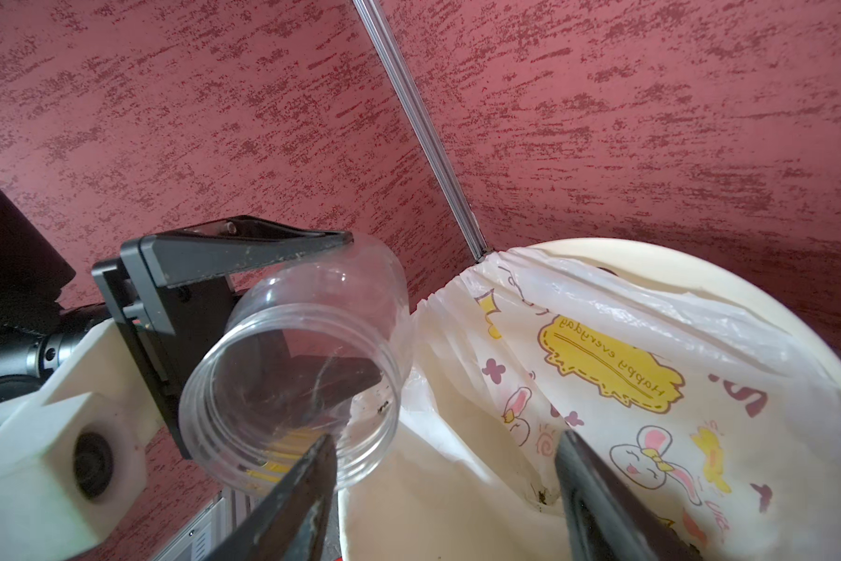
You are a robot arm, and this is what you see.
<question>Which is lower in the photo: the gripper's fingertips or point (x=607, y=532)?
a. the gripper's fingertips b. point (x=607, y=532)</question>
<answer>b. point (x=607, y=532)</answer>
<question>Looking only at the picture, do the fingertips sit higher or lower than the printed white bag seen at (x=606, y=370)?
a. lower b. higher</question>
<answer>a. lower</answer>
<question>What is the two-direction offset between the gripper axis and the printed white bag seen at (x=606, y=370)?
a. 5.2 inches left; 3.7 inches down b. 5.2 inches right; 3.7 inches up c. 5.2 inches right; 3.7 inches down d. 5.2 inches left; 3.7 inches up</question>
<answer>c. 5.2 inches right; 3.7 inches down</answer>
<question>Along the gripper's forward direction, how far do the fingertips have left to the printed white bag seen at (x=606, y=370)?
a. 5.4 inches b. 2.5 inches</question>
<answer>a. 5.4 inches</answer>
